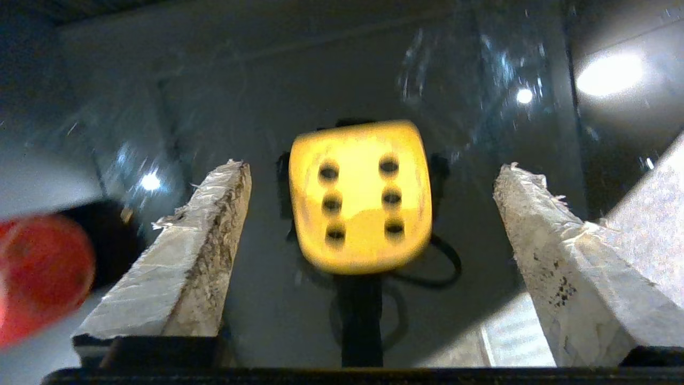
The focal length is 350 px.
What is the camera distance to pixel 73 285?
16.2cm

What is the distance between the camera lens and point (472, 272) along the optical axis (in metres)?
0.18

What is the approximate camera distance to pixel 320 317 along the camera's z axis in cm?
18.2

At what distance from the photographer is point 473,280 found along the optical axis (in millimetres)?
176

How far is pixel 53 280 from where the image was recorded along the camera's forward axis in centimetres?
15.3

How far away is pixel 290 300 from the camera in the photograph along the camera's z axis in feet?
0.61

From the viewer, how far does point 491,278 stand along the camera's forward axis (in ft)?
0.57

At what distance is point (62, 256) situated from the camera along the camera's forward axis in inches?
6.21

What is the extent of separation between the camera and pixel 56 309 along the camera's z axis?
0.499 feet
